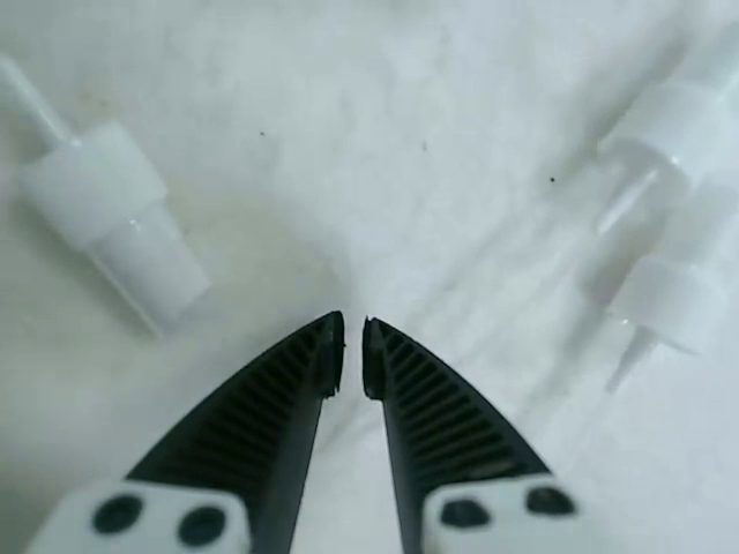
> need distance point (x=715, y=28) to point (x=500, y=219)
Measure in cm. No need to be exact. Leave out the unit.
8
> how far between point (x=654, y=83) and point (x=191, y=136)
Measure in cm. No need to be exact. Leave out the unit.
12
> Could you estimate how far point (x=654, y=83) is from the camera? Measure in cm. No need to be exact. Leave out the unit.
13
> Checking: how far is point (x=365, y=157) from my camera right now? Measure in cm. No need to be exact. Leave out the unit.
13
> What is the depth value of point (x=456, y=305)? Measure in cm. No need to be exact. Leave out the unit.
14
